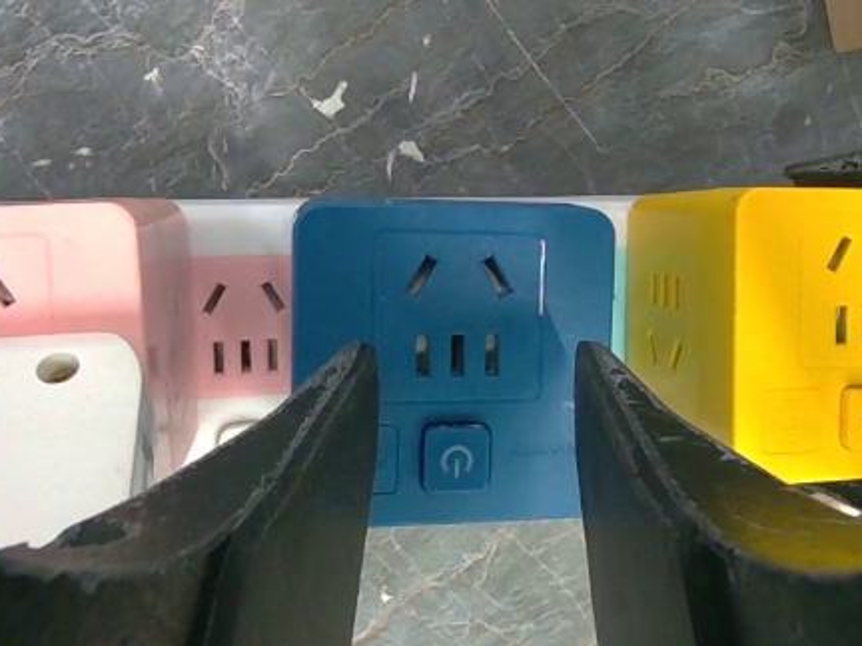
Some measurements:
Reading the image from its right edge, does the yellow plug near column 807, row 290 come later than the blue plug near column 465, row 284? Format: JSON
=> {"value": "no"}
Rotate the picture so its right edge becomes the top. Is the blue plug near column 465, row 284 now above or below the yellow plug near column 807, row 290? Format: JSON
=> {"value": "below"}
